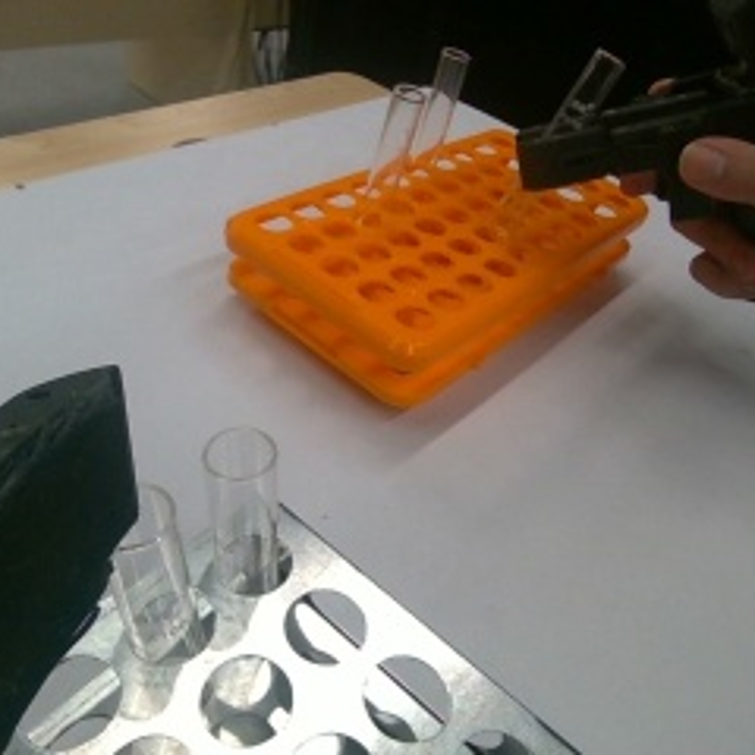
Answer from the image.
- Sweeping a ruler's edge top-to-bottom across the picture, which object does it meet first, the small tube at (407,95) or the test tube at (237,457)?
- the small tube
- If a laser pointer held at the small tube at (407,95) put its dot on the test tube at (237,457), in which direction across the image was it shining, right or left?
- left
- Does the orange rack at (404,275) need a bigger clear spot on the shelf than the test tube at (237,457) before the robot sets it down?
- yes
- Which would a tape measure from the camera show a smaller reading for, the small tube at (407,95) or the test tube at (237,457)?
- the test tube
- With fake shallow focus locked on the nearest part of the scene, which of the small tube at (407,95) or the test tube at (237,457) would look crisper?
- the test tube
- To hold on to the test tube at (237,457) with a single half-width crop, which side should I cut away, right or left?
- right
